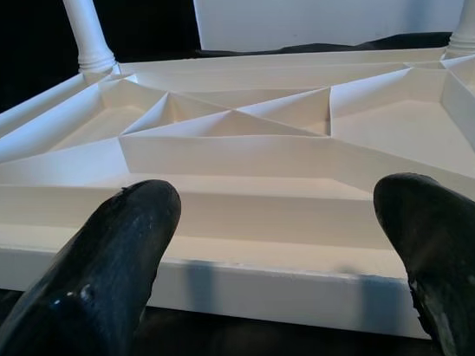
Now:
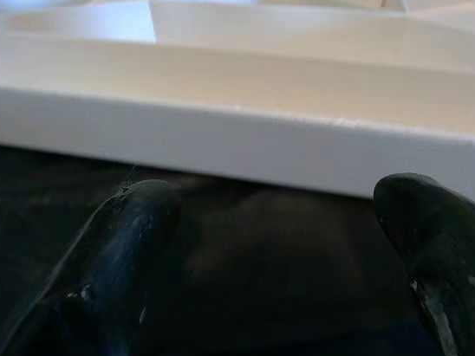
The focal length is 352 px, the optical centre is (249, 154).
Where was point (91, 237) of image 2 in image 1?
on the gripper
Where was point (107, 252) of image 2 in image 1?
on the gripper
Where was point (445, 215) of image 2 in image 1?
on the gripper
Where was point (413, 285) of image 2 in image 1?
on the gripper
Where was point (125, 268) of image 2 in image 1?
on the gripper
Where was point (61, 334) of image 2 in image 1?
on the gripper
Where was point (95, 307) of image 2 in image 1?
on the gripper
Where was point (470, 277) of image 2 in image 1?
on the gripper
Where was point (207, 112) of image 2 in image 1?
hidden
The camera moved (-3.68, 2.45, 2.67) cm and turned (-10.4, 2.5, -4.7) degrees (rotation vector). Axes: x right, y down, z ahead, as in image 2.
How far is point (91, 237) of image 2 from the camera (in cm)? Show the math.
Same point in image 1: it moves with the camera, so can't triangulate
Estimated depth: about 6.5 cm
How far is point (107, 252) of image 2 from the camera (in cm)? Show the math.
Same point in image 1: it moves with the camera, so can't triangulate
Estimated depth: about 6.3 cm
